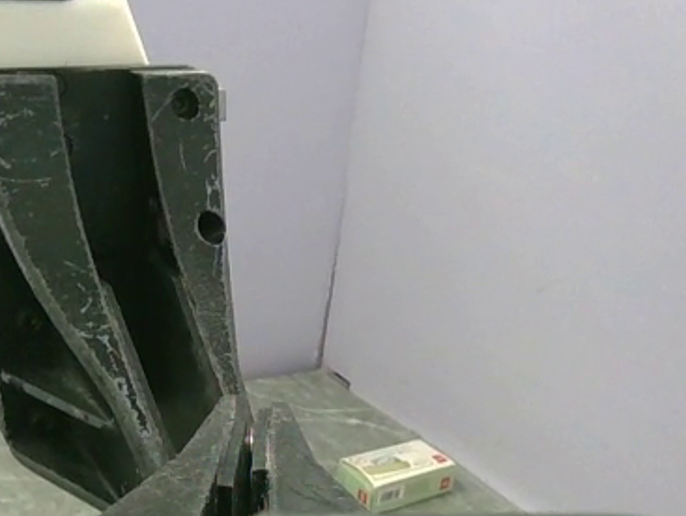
The difference in camera distance, pixel column 309, row 285 minus pixel column 23, row 70, is 0.80 m.
From the camera, pixel column 305, row 27 is more distant than pixel column 571, row 208 by 0.16 m.
The estimated distance from pixel column 309, row 285 to pixel column 68, row 98 is 0.80 m.
